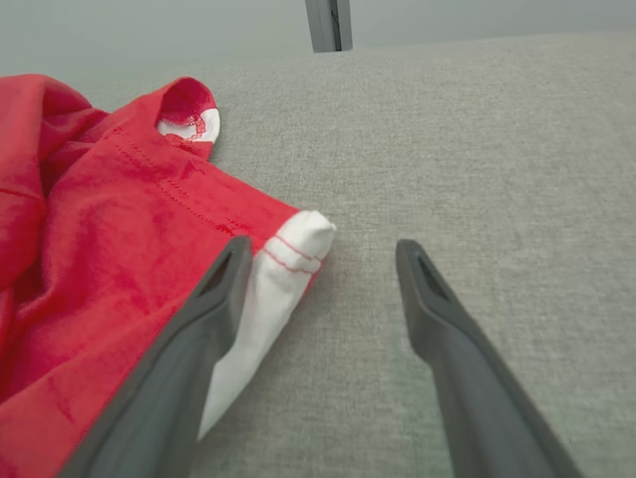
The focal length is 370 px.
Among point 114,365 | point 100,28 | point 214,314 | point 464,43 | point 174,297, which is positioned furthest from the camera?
point 100,28

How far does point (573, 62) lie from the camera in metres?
0.226

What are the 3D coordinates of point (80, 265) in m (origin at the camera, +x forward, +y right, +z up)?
(0.134, -0.086, -0.009)

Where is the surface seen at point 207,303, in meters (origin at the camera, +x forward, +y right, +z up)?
(0.081, -0.024, -0.014)

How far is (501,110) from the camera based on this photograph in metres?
0.193

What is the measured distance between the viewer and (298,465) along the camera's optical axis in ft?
0.329

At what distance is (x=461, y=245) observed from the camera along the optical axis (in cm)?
13.6

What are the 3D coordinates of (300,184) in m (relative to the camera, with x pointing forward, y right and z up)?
(0.172, -0.009, 0.026)

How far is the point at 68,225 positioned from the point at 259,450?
0.347 feet

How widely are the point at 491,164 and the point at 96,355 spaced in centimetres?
16.9

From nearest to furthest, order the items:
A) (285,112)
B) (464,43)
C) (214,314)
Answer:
(214,314)
(285,112)
(464,43)

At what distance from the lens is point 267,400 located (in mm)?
112

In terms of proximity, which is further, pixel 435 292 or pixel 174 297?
pixel 174 297

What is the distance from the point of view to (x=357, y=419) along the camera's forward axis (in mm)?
105

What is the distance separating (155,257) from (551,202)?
0.518 ft

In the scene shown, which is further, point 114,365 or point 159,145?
point 159,145

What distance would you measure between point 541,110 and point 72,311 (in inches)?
9.15

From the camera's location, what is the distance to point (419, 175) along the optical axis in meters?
0.165

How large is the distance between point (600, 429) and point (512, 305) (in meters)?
0.040

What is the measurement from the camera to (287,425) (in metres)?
0.107

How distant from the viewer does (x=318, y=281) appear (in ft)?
0.443

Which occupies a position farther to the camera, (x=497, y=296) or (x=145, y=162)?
(x=145, y=162)

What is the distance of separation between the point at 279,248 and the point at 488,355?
6.0 centimetres
